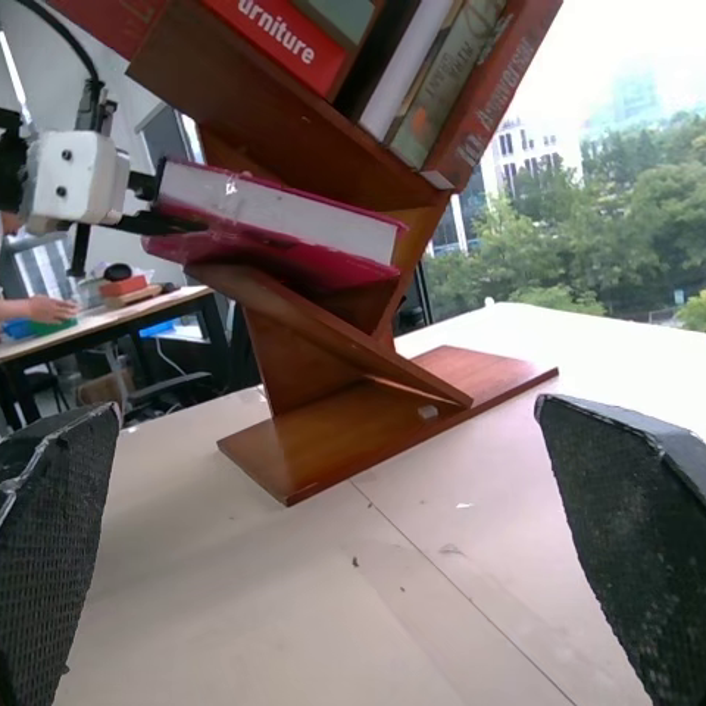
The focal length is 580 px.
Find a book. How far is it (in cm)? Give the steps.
Pixel: (318, 243)
Opposite edges: (154, 206), (390, 258)
Apparent span = √((390 − 154)² + (258 − 206)²) = 242 px
Real span ≈ 15.8 cm
Distance from the camera = focal length × real span / apparent span = 580 × 15.8 / 242 = 37.9 cm
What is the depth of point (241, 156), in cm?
53.9
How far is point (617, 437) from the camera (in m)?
0.078
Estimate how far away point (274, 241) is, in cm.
37.6
